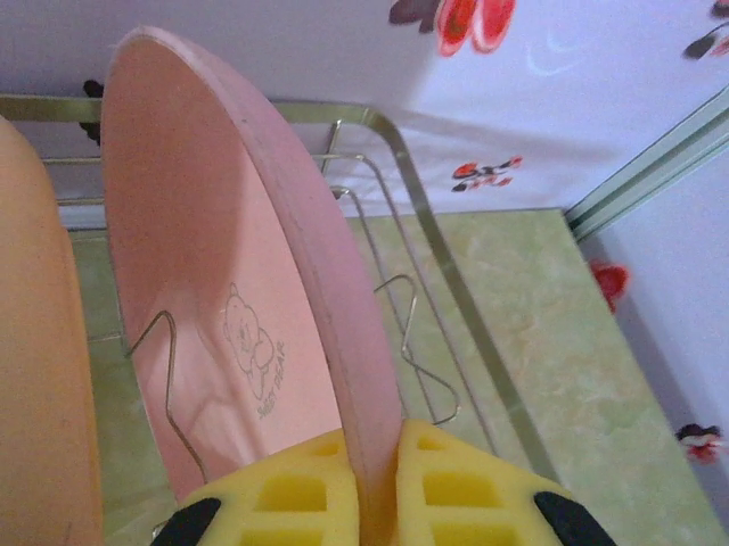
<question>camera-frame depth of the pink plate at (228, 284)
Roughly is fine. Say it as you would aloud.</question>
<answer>Sixteen centimetres.</answer>
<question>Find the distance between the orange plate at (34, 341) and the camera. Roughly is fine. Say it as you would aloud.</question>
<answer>Eight centimetres.</answer>
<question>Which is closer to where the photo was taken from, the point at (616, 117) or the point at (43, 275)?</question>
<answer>The point at (43, 275).</answer>
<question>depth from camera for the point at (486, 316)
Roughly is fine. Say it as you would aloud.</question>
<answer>Thirty-seven centimetres.</answer>
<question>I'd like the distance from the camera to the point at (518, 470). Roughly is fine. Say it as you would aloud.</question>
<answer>Seven centimetres.</answer>
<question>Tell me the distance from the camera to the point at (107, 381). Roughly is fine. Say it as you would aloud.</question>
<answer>Twenty-five centimetres.</answer>
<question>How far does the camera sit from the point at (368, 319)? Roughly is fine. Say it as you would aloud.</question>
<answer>Seven centimetres.</answer>
